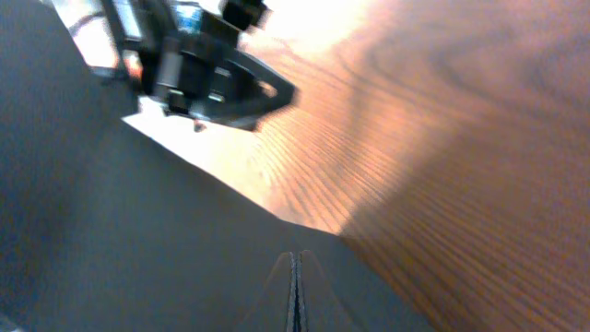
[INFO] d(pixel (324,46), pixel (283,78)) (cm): 32.8
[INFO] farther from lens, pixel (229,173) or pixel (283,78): pixel (229,173)
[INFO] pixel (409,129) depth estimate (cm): 31.8
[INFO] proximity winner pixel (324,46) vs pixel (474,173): pixel (474,173)
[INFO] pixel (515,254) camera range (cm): 21.1
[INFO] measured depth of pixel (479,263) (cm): 22.8
